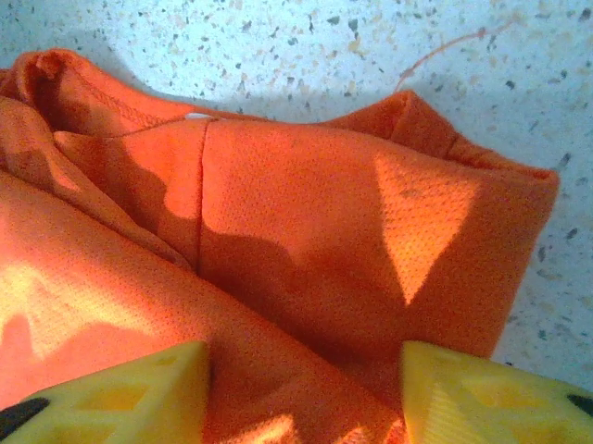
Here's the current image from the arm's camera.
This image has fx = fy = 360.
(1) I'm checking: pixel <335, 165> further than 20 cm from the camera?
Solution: no
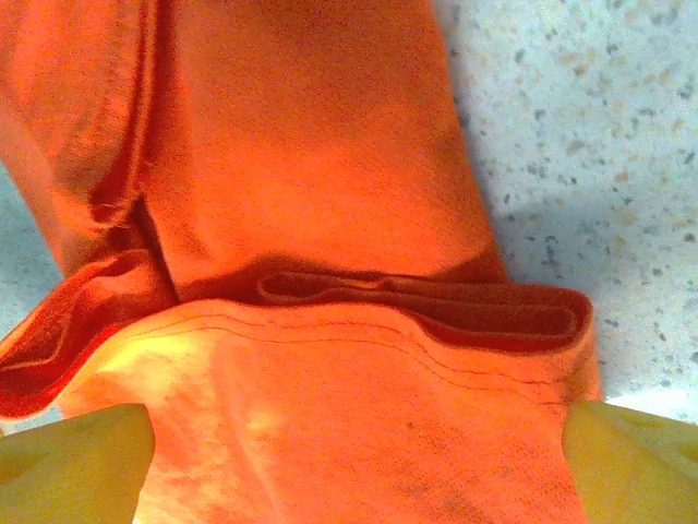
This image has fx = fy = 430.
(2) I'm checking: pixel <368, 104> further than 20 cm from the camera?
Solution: no
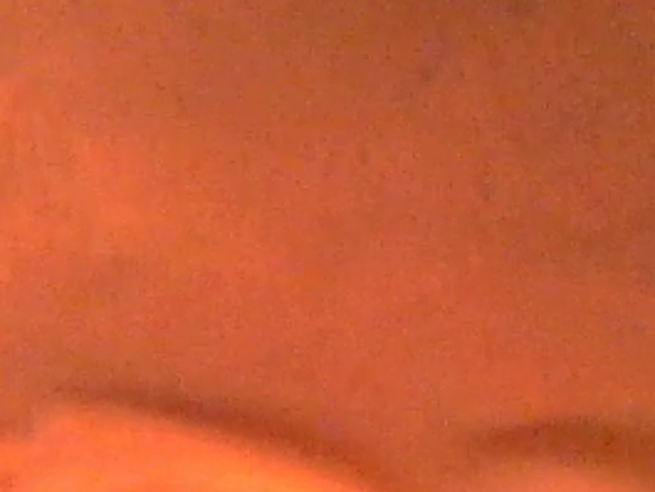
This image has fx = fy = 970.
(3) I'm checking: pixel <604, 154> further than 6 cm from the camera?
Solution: yes
